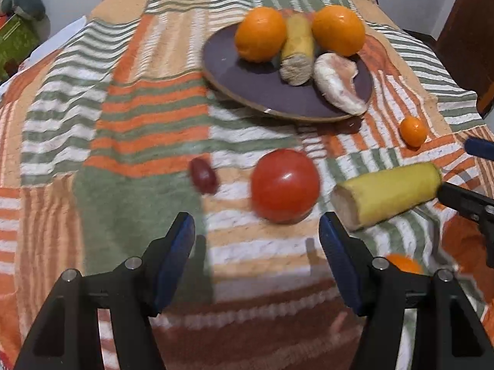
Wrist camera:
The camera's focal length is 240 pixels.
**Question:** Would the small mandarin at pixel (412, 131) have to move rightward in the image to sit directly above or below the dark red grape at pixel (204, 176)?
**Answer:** No.

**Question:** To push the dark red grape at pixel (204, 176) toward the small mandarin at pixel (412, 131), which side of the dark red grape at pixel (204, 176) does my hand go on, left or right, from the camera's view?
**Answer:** Left.

